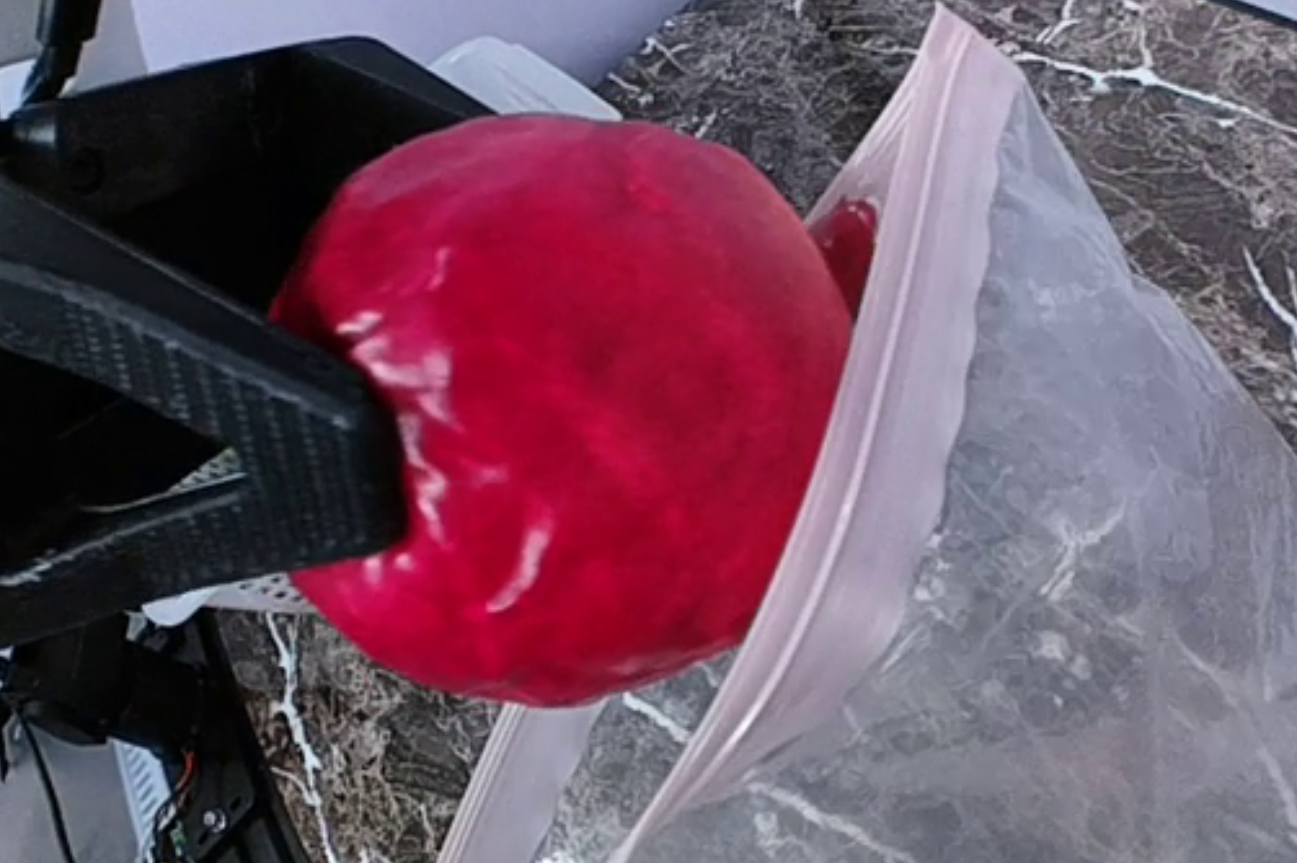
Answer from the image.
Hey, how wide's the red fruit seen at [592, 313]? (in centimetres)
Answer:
about 5 centimeters
